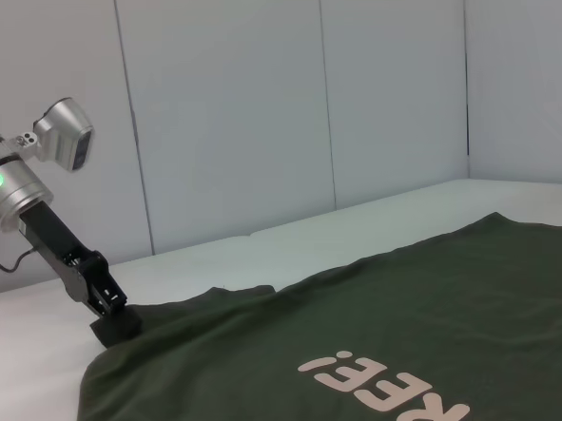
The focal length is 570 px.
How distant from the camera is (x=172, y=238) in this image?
3.066 ft

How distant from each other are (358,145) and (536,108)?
361 mm

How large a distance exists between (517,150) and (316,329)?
33.04 inches

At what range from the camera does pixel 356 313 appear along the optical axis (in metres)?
0.57

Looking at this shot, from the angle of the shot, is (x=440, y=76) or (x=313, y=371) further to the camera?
(x=440, y=76)

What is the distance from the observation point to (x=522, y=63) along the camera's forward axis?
1.15m

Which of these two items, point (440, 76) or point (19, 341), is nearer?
point (19, 341)

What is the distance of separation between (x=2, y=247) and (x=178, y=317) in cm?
35.7

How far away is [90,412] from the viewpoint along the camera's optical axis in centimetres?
41.7

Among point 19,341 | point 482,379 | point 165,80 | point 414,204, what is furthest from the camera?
point 414,204

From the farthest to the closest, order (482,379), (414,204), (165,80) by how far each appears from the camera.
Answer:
(414,204) → (165,80) → (482,379)

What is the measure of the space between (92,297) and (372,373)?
266 mm

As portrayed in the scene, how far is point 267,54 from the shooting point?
39.17 inches

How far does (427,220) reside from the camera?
0.94 m

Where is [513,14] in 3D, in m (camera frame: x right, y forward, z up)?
(0.462, 1.151, 0.390)

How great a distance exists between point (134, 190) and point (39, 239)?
37.2cm

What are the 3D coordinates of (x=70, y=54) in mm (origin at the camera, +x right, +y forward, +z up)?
(-295, 821, 219)

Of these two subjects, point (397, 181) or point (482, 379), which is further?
point (397, 181)

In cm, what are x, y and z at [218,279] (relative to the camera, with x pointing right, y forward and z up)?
(-8.0, 73.5, -8.9)

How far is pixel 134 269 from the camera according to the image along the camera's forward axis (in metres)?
0.83

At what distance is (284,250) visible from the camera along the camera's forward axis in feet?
2.78

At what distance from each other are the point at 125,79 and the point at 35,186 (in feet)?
1.23

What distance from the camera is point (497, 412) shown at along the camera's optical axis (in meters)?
0.37
